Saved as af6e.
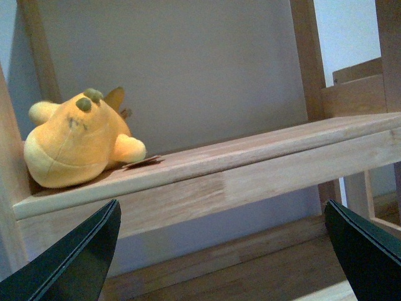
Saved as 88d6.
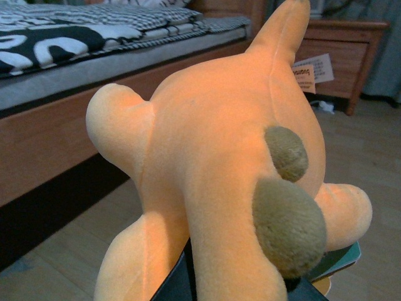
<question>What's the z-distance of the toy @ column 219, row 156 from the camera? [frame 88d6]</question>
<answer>Maybe 70 mm.</answer>
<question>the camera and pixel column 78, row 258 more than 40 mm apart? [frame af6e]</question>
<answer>yes</answer>
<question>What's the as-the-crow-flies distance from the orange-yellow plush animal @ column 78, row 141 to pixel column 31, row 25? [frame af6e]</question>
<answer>roughly 409 mm</answer>
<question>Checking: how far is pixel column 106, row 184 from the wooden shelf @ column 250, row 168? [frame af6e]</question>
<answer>I get 173 mm.</answer>
